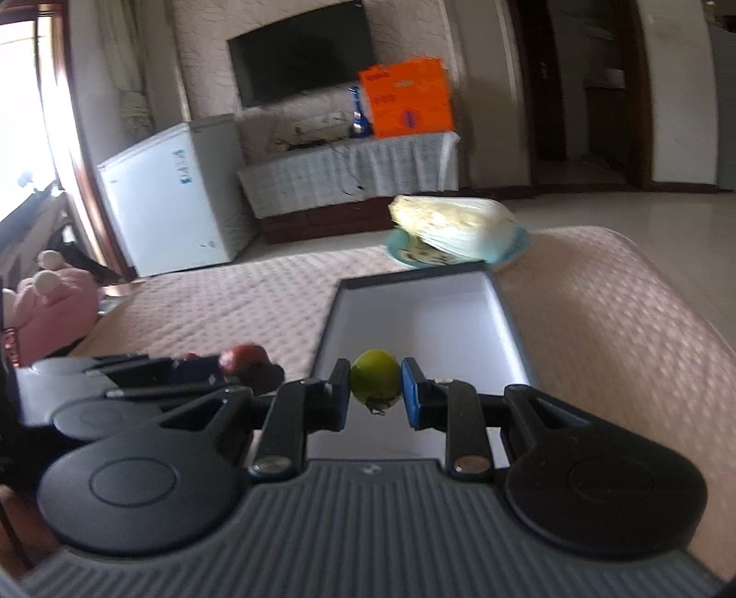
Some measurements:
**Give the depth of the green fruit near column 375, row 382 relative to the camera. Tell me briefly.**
That's 13.1cm.

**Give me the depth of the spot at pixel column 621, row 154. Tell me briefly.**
Depth: 220.5cm.

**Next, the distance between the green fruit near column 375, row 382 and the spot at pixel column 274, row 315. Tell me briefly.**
My estimate is 34.4cm.

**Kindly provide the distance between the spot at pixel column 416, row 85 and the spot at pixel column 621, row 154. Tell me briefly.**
The distance is about 205.9cm.

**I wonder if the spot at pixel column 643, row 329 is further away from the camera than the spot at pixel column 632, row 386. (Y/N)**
Y

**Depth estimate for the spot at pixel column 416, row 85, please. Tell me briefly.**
145.5cm.

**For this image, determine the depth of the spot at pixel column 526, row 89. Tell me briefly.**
It's about 171.3cm away.

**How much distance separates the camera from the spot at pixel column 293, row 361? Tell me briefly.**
Roughly 35.7cm.

